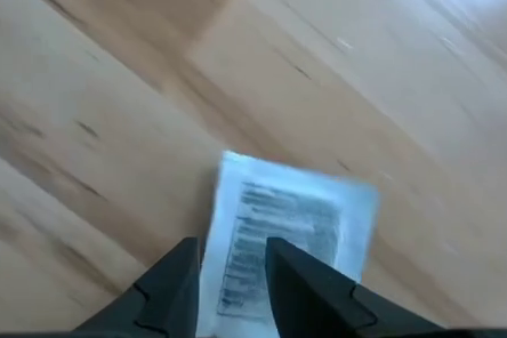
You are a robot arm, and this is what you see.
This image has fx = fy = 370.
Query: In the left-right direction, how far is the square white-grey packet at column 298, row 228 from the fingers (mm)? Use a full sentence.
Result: The left/right gap between the gripper fingers and the square white-grey packet at column 298, row 228 measures 20 mm right.
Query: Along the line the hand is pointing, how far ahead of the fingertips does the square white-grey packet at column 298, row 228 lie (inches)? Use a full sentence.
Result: Projected onto the approach axis, the distance from the fingertips to the square white-grey packet at column 298, row 228 comes to 0.3 in.
